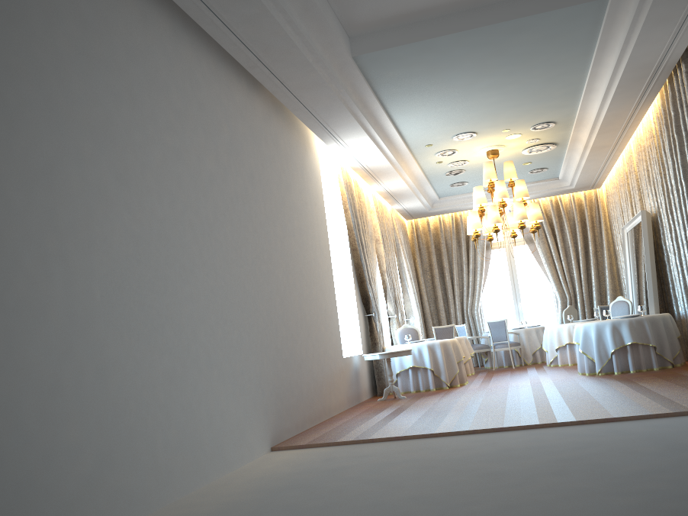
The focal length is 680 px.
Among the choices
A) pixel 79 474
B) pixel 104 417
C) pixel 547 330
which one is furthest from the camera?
pixel 547 330

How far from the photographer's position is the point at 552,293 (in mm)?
17575

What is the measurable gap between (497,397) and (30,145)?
23.2 ft

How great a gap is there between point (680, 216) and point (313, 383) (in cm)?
607

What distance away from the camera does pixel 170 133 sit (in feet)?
19.3

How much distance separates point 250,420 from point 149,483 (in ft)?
6.36

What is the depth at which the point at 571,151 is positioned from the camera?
13813 millimetres

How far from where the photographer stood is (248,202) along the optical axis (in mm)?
7456

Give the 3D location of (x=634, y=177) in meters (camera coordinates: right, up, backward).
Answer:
(5.61, 1.56, -13.15)

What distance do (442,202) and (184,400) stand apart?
12706mm

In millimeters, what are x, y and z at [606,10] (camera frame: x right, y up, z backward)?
(2959, 2789, -7659)

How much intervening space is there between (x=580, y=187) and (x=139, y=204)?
13679 millimetres

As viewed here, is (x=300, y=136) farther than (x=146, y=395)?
Yes

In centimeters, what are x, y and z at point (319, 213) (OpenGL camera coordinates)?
(-38, 68, -1033)

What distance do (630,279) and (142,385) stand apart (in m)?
11.5

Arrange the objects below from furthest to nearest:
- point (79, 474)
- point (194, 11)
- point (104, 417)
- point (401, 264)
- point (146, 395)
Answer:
1. point (401, 264)
2. point (194, 11)
3. point (146, 395)
4. point (104, 417)
5. point (79, 474)

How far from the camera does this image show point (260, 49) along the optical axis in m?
6.96

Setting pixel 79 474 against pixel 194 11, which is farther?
pixel 194 11

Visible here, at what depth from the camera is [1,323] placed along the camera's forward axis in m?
3.60

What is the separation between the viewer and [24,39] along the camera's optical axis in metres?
4.14

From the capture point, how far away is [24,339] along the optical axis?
3.74 meters

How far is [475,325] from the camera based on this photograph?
17450 millimetres

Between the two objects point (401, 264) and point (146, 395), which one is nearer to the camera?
point (146, 395)
